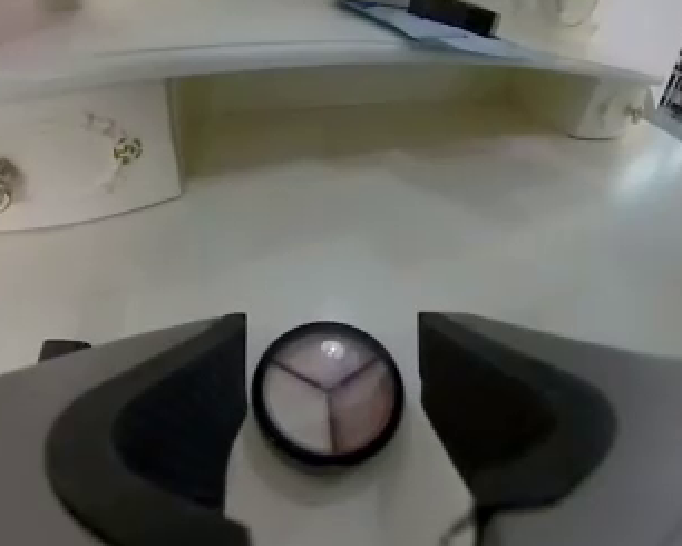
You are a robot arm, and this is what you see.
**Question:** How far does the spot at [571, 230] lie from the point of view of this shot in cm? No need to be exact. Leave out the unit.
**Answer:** 21

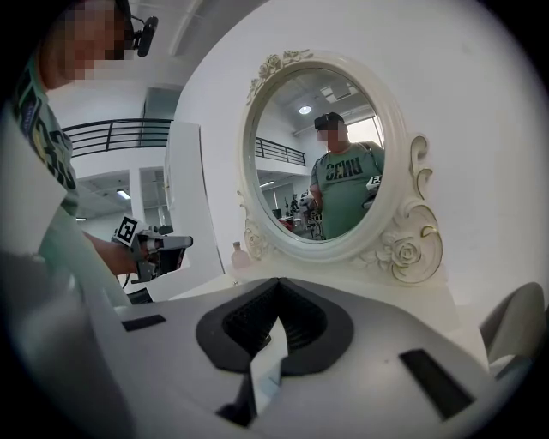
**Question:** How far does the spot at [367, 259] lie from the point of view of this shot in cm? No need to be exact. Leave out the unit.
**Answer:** 27

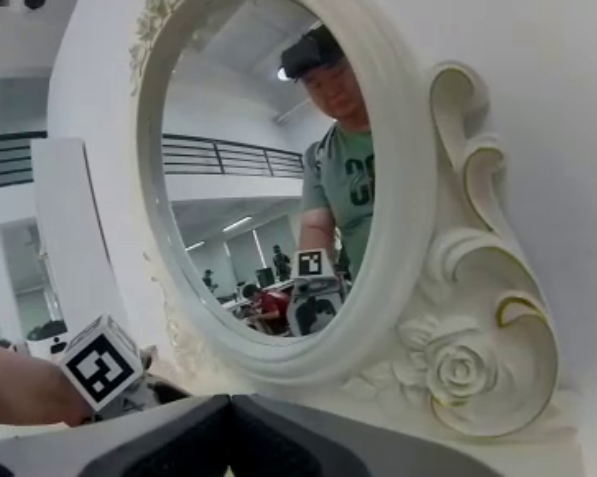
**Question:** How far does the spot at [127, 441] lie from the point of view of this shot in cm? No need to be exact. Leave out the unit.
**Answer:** 5

